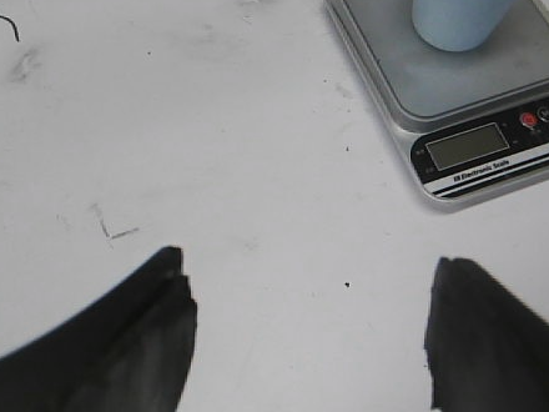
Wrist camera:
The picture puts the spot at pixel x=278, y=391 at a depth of 14.2 inches.
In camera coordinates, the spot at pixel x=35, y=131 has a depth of 16.8 inches.
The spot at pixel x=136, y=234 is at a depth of 15.7 inches.
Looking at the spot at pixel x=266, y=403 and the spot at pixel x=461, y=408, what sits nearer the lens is the spot at pixel x=461, y=408.
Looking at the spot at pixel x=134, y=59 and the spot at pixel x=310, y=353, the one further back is the spot at pixel x=134, y=59.
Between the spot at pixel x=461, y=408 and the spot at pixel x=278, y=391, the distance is 10.5 inches.
